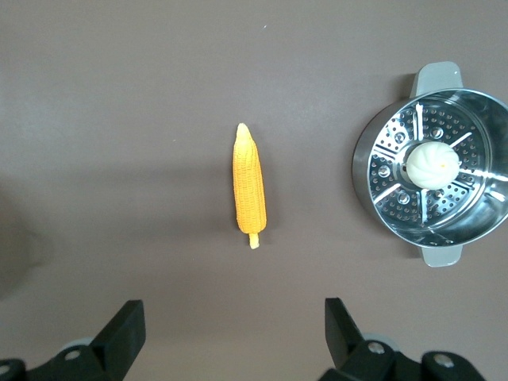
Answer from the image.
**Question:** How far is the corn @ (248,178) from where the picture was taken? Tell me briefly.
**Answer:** The corn @ (248,178) sits about 19.3 inches away.

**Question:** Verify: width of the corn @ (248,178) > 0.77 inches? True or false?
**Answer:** true

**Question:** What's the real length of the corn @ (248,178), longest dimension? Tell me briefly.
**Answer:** Roughly 8.3 inches at its longest.

